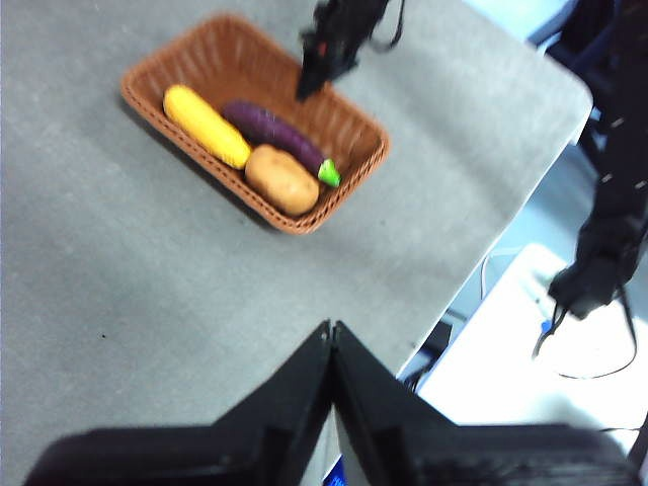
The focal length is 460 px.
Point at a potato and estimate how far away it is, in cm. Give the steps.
Position in the image: (273, 171)
Endpoints: (252, 154), (312, 207)
Size in pixels = √((312 − 252)² + (207 − 154)²) = 80 px
Physical size ≈ 9.5 cm
Depth = focal length × physical size ÷ size in pixels = 460 × 9.5 ÷ 80 = 54.6 cm
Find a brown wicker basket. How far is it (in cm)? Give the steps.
Position in the image: (224, 58)
Endpoints: (168, 44), (348, 194)
Size in pixels = √((348 − 168)² + (194 − 44)²) = 234 px
Physical size ≈ 29.5 cm
Depth = focal length × physical size ÷ size in pixels = 460 × 29.5 ÷ 234 = 58.0 cm
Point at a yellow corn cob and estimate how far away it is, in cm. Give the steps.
Position in the image: (185, 106)
Endpoints: (166, 91), (246, 160)
Size in pixels = √((246 − 166)² + (160 − 91)²) = 106 px
Physical size ≈ 12.7 cm
Depth = focal length × physical size ÷ size in pixels = 460 × 12.7 ÷ 106 = 55.1 cm
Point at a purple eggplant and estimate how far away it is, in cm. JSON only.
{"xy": [261, 127], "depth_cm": 56.1}
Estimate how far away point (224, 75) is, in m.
0.649
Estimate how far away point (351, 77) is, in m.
0.714
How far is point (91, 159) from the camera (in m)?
0.555
